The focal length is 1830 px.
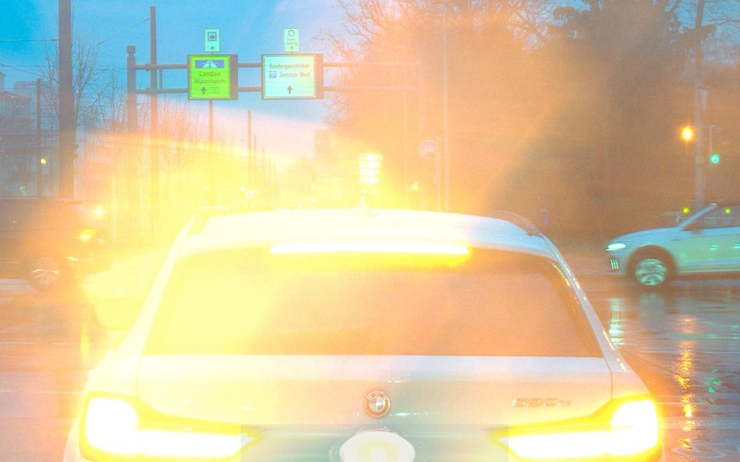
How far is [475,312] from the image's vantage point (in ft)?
16.1

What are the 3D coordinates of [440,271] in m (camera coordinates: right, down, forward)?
(0.19, 0.11, 4.92)

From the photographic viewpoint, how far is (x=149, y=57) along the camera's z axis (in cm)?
6906

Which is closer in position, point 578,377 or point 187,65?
point 578,377

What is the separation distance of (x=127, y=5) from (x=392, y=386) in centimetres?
6491

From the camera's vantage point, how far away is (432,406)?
4876 mm

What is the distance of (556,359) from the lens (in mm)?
4917

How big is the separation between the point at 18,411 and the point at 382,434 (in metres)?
0.97

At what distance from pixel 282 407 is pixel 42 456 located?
2.21 ft

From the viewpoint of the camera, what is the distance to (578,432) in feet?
16.2

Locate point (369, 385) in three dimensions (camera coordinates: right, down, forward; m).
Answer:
(0.00, 0.41, 4.87)

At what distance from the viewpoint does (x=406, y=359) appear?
4895mm

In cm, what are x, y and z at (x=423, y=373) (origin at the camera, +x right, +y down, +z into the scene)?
(14, 38, 489)

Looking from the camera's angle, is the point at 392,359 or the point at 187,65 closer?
the point at 392,359

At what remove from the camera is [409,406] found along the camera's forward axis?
4856 millimetres

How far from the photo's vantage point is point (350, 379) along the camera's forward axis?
4.90m

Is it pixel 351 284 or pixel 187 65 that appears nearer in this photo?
pixel 351 284

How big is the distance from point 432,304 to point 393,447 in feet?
1.29

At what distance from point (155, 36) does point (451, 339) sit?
64.8 m

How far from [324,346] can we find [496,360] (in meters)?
0.46

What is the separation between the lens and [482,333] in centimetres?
492
